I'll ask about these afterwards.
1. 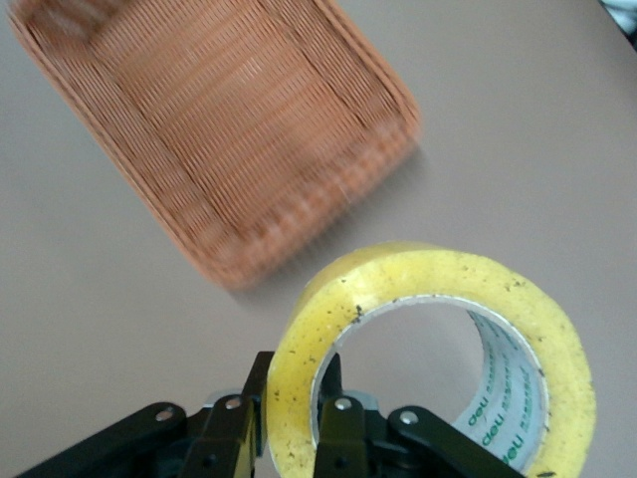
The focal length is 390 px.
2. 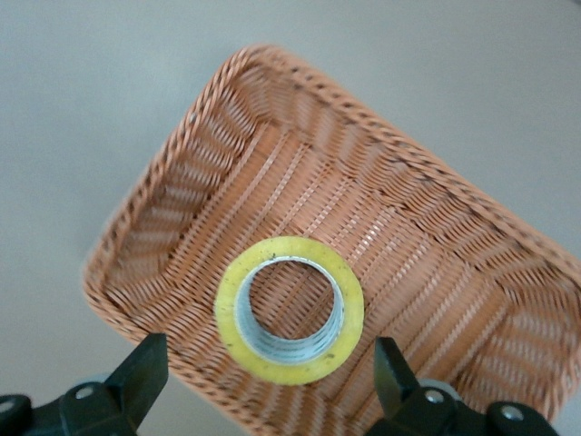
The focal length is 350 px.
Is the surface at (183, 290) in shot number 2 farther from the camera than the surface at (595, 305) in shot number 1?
No.
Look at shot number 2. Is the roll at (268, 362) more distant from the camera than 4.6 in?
Yes.
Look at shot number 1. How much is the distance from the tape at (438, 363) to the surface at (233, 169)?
Approx. 11 in.
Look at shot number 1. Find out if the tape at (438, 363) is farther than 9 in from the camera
Yes.
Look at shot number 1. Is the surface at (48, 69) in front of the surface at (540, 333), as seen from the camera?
No.
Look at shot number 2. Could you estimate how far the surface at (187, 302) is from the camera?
Approx. 12 in.
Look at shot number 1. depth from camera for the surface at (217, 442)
Approx. 4 in.
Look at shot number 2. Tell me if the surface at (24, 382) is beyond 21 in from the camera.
No.
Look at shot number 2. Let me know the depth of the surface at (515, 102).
Approx. 12 in.
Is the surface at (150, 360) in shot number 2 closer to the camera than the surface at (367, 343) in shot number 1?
Yes.
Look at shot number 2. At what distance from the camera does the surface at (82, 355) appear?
Approx. 13 in.
